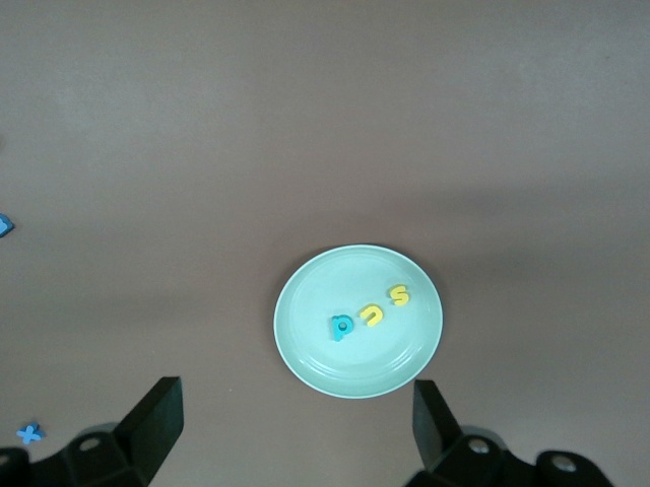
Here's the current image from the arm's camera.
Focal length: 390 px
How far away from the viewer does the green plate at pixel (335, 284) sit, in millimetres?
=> It's roughly 467 millimetres from the lens.
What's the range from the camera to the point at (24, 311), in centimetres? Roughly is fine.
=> I'd say 47 centimetres.
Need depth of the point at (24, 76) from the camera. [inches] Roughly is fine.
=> Depth: 16 inches.
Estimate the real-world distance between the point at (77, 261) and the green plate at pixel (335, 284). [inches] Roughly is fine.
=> Approximately 12 inches.
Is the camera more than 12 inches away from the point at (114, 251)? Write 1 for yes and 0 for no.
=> 1
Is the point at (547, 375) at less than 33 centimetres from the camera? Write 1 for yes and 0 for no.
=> 0
